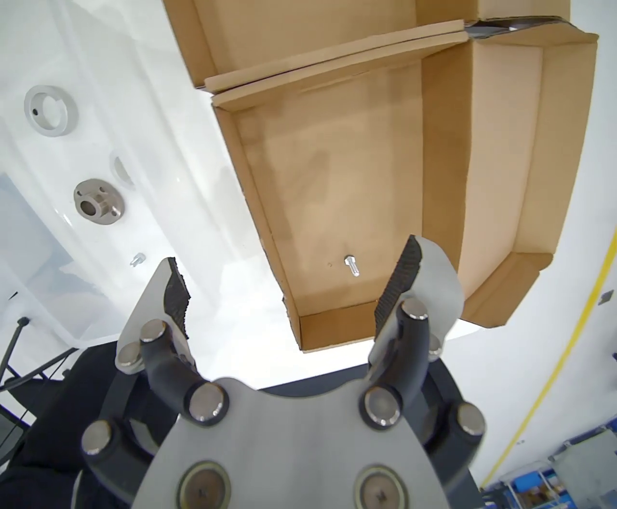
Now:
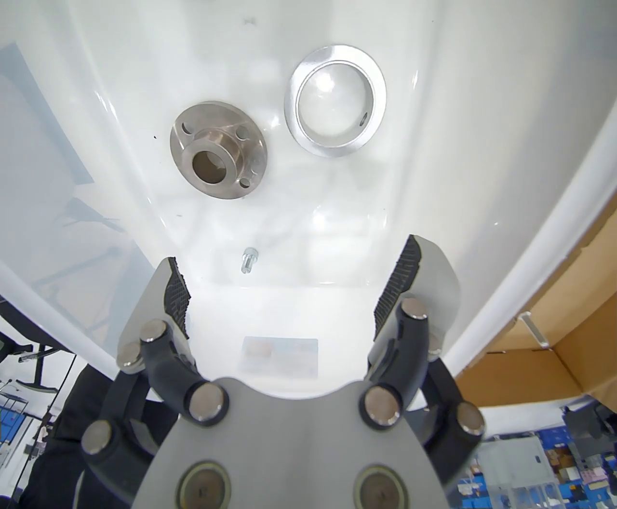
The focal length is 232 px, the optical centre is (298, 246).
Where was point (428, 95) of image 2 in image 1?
[177, 149]
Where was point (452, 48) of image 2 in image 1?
[173, 127]
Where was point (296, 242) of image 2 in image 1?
[163, 243]
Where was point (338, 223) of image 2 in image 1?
[178, 224]
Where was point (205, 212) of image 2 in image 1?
[106, 237]
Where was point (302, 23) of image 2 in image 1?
[109, 140]
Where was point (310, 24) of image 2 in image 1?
[112, 139]
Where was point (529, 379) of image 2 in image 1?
hidden
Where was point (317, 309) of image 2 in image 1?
[208, 293]
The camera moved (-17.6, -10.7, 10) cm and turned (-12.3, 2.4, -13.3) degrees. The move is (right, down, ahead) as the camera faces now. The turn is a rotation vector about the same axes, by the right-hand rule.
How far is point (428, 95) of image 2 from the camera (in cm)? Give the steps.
Same point in image 1: (177, 149)
Lens distortion: too large to triangulate
Estimated depth ≈ 11.4 cm
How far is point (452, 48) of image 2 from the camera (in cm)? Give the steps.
Same point in image 1: (173, 127)
Lens distortion: too large to triangulate
Estimated depth ≈ 10.0 cm
